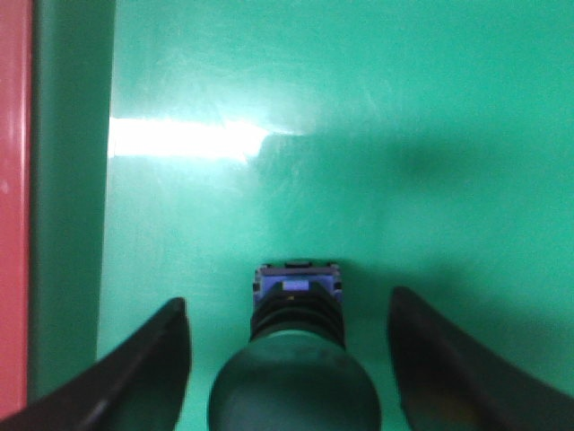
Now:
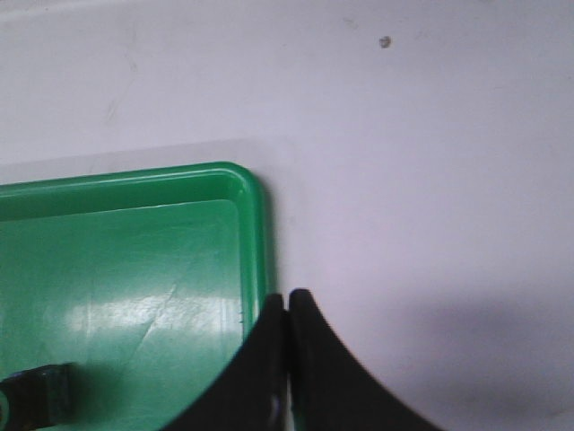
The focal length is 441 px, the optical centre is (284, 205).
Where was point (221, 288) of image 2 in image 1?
out of view
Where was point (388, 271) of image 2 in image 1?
out of view
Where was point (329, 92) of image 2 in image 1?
out of view
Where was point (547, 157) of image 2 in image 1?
out of view
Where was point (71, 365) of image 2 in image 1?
[342, 267]
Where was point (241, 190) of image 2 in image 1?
out of view
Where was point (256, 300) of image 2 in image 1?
out of view
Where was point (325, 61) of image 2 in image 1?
out of view
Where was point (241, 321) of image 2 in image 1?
out of view
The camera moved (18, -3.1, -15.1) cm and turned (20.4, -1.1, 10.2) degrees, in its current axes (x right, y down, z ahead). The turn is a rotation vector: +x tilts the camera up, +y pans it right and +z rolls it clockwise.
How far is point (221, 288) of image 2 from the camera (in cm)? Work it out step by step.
In image 1: out of view, so can't triangulate
Depth by eye ≈ 30.9 cm
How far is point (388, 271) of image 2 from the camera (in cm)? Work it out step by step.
In image 1: out of view, so can't triangulate
Depth by eye ≈ 30.2 cm
